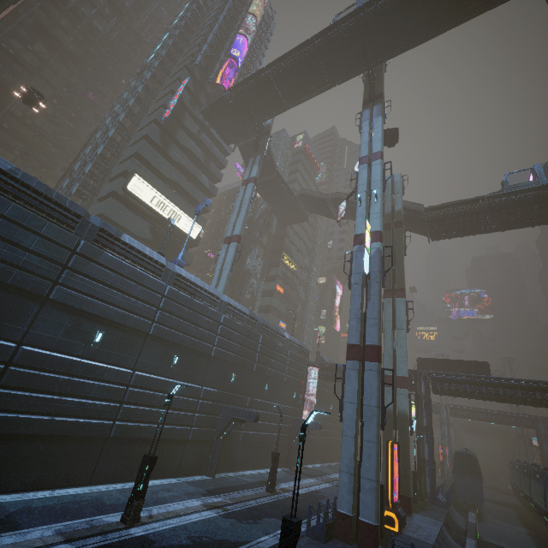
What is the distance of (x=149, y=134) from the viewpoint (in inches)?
1298

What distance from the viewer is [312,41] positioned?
99.1ft

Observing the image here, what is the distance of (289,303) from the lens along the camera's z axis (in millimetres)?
53312

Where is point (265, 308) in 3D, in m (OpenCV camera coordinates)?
(-1.59, 6.13, 48.41)

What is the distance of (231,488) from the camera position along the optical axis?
19016 mm

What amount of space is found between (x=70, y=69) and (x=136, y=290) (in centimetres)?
5979

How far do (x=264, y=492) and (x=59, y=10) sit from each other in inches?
3228

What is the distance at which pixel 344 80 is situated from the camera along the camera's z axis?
3306 centimetres

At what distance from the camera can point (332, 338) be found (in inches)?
2840

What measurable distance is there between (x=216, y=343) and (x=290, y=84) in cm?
3201

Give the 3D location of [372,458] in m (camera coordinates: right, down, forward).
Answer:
(5.40, 10.08, 14.97)

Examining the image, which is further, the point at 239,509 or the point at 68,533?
the point at 239,509

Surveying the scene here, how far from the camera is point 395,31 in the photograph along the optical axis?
27.6 metres

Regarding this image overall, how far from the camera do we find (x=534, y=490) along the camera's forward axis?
2700 cm

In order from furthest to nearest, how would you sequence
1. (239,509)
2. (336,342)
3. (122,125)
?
(336,342) > (122,125) > (239,509)

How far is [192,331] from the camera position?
2106 centimetres

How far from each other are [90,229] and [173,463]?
16449mm

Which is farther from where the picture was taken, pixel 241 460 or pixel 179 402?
pixel 241 460

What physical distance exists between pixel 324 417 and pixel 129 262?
33.9 metres

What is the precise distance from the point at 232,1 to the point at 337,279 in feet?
214

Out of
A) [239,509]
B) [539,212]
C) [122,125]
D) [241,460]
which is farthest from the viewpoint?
[122,125]

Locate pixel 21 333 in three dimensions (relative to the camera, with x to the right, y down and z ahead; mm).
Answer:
(-12014, 2835, 13055)

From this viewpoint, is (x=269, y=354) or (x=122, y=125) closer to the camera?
(x=269, y=354)
